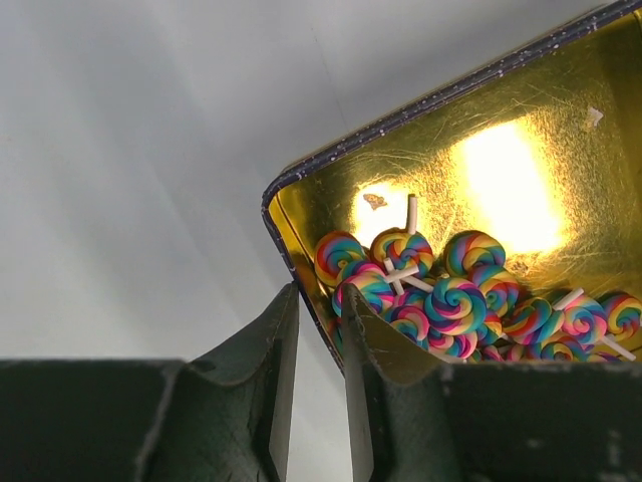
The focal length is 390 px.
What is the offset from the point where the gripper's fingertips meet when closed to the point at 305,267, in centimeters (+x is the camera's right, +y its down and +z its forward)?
(-0.6, -0.8, 1.2)

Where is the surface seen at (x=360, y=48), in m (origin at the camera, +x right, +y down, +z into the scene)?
(0.015, -0.081, 0.162)

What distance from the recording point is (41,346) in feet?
0.662

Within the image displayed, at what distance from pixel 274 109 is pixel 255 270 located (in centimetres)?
7.6

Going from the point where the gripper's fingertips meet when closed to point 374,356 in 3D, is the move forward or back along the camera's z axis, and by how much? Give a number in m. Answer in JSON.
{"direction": "back", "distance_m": 0.070}

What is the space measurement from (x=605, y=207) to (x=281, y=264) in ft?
0.490

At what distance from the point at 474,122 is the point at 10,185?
0.670 feet

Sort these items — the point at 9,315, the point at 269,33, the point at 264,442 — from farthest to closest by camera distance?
the point at 9,315, the point at 269,33, the point at 264,442

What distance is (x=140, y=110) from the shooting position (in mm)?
167

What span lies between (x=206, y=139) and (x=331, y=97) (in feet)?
0.189

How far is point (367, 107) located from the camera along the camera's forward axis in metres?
0.170

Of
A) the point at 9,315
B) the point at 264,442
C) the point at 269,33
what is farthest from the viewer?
the point at 9,315

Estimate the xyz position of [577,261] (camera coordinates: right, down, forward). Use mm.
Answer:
(115, 8, 177)

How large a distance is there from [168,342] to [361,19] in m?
0.179

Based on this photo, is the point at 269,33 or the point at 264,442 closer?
the point at 264,442

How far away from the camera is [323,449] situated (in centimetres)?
23.3

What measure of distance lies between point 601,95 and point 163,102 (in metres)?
0.180

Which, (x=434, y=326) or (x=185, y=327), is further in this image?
(x=185, y=327)

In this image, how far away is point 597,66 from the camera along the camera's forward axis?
152 mm

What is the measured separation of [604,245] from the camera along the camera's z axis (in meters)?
0.177

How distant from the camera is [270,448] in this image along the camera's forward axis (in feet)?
0.283

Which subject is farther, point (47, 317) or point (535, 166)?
point (47, 317)

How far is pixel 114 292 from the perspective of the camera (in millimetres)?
194

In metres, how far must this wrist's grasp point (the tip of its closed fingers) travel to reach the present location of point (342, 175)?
0.049

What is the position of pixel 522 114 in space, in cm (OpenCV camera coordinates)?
(8.0, -5.2, 15.7)

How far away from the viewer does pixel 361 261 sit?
0.160m

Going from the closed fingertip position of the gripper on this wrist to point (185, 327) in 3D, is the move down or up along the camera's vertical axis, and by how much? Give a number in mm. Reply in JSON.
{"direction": "down", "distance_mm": 26}
